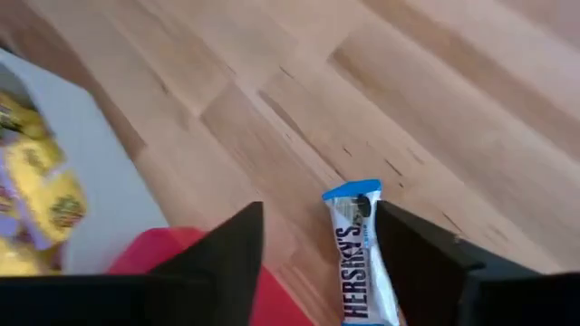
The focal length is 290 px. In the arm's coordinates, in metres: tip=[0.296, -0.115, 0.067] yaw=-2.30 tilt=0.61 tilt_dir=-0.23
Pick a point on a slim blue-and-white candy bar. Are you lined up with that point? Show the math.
Slim blue-and-white candy bar: pixel (355, 263)
Spot straight below the gripper: (347, 212)
Offset right in the image ≈ 0.003 m
Offset up in the image ≈ -0.028 m
Image right, in the arm's axes = (cos(yaw), sin(yaw)) = (cos(-2.30), sin(-2.30)) = (-0.666, -0.746)
Image up, in the arm's axes = (-sin(yaw), cos(yaw)) = (0.746, -0.666)
Move = offset right * image right + offset up * image up = 0.003 * (-0.666, -0.746) + (-0.028) * (0.746, -0.666) = (-0.023, 0.016) m
Goal = tip + move = (0.296, -0.115) + (-0.023, 0.016) = (0.273, -0.099) m
Length of the move = sqrt((-0.023)^2 + 0.016^2) = 0.028 m
Lined up (within 0.02 m)? 0.028 >= 0.02, so no
